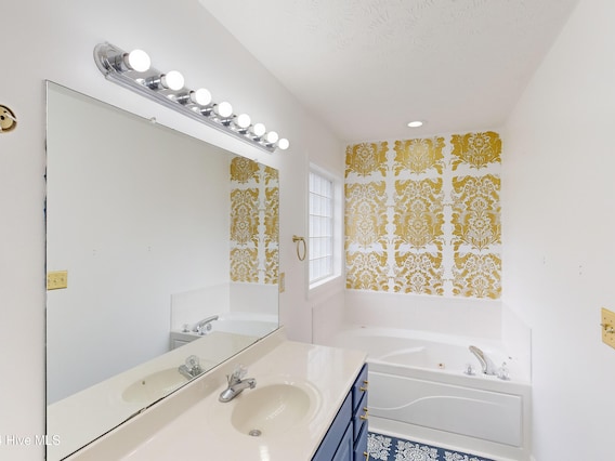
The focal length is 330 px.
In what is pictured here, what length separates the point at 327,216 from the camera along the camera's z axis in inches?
134

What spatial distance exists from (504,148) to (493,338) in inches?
68.1

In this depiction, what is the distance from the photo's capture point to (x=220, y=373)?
1464 mm

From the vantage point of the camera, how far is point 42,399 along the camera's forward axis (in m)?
0.84

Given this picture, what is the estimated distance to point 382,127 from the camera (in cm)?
300

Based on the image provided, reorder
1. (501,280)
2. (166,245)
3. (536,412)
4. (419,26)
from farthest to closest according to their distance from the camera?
(501,280) > (536,412) > (419,26) > (166,245)

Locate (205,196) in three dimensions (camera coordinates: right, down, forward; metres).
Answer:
(-0.48, -0.16, 1.53)

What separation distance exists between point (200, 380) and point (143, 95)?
111cm

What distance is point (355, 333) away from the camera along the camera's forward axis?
3.24m

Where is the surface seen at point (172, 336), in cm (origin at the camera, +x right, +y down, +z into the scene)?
(-53, 42, 130)

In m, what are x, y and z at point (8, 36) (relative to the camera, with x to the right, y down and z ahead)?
(-0.70, -0.46, 0.78)

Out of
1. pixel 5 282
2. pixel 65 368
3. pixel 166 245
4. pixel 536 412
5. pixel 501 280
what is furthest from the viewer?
pixel 501 280

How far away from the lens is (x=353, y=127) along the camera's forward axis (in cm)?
301

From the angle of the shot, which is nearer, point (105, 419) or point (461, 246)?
point (105, 419)

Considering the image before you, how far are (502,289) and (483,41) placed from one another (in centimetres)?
221

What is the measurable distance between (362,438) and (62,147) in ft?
6.02

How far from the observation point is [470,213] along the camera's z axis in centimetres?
309

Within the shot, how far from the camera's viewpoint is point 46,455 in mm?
831

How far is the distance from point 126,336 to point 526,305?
245cm

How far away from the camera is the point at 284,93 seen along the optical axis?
216cm

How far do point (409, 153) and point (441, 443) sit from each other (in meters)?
2.51

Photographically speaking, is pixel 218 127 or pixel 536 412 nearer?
pixel 218 127

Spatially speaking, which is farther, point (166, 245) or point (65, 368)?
point (166, 245)
